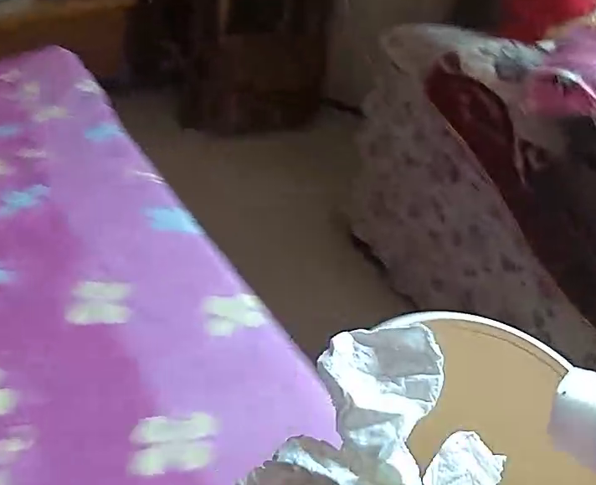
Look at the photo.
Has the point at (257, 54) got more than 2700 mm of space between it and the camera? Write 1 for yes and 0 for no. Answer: 0
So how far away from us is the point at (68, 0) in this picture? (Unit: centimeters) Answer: around 121.1 cm
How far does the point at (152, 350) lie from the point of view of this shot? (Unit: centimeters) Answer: around 26.9 cm
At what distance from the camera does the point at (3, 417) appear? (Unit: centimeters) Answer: around 22.1 cm
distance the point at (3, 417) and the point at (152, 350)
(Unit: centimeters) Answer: around 9.0 cm
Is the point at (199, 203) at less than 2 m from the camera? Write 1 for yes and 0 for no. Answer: 1
